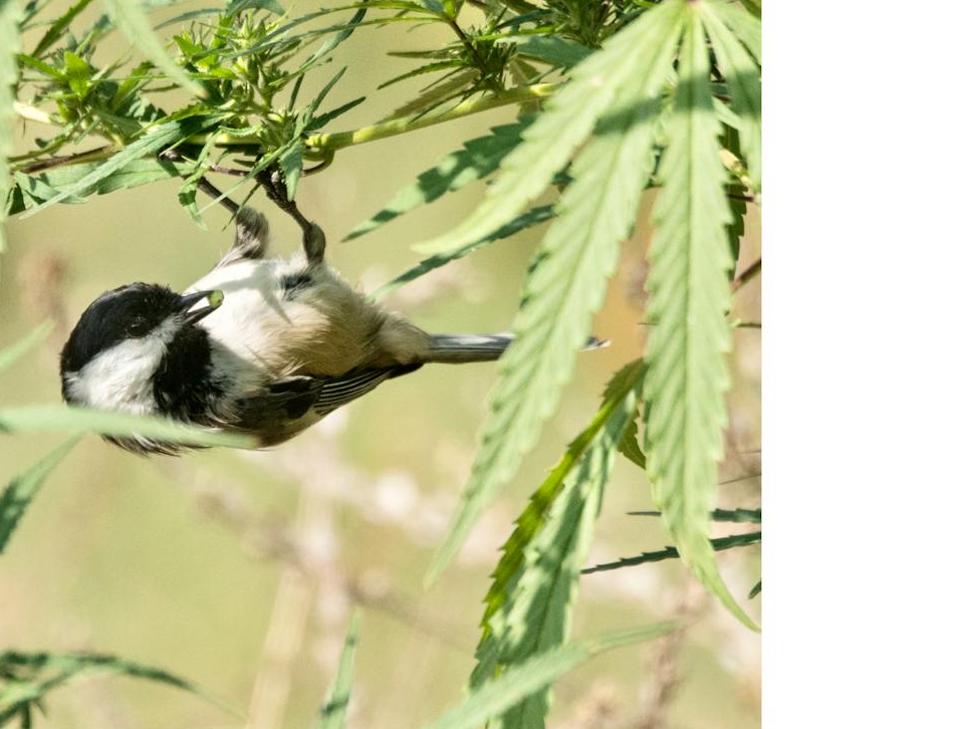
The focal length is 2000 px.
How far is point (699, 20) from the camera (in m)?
0.275
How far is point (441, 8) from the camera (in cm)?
33.2
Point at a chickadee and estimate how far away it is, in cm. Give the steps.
Position in the image: (250, 345)
Endpoints: (61, 362), (592, 340)
Size in the image = √((592 − 61)² + (362 − 340)²) = 531 px
Physical size ≈ 12.2 cm
Depth = focal length × physical size / size in the image = 2000 × 12.2 / 531 = 46.0 cm
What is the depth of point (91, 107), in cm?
33.8
